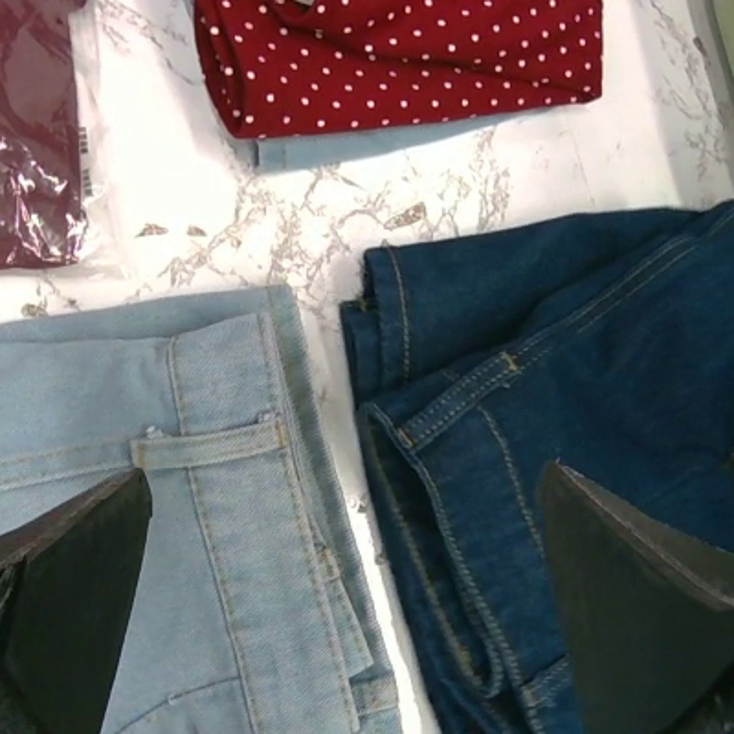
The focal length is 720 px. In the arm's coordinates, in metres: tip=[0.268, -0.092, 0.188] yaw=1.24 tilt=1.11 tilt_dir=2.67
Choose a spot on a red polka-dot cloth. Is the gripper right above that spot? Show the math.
Red polka-dot cloth: at (413, 35)
Spot straight below the gripper: (247, 512)
Error right in the picture ≈ 0.067 m
Error up in the picture ≈ 0.213 m
Picture right, in the arm's axes = (cos(yaw), sin(yaw)) = (cos(1.24), sin(1.24)) = (0.325, 0.946)
Picture up, in the arm's axes = (-sin(yaw), cos(yaw)) = (-0.946, 0.325)
Move = error right * picture right + error up * picture up = 0.067 * (0.325, 0.946) + 0.213 * (-0.946, 0.325) = (-0.180, 0.133) m
New position = tip + move = (0.268, -0.092) + (-0.180, 0.133) = (0.088, 0.041) m
Distance to move = sqrt((-0.180)^2 + 0.133^2) = 0.224 m
Lined up (within 0.02 m)? 0.224 >= 0.02, so no
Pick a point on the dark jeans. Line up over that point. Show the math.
Dark jeans: at (624, 347)
Spot straight below the gripper: (247, 512)
Error right in the picture ≈ 0.178 m
Error up in the picture ≈ 0.078 m
Picture right, in the arm's axes = (cos(yaw), sin(yaw)) = (cos(1.24), sin(1.24)) = (0.325, 0.946)
Picture up, in the arm's axes = (-sin(yaw), cos(yaw)) = (-0.946, 0.325)
Move = error right * picture right + error up * picture up = 0.178 * (0.325, 0.946) + 0.078 * (-0.946, 0.325) = (-0.016, 0.194) m
New position = tip + move = (0.268, -0.092) + (-0.016, 0.194) = (0.252, 0.102) m
Distance to move = sqrt((-0.016)^2 + 0.194^2) = 0.195 m
Lined up before the move (within 0.02 m)? 0.195 >= 0.02, so no
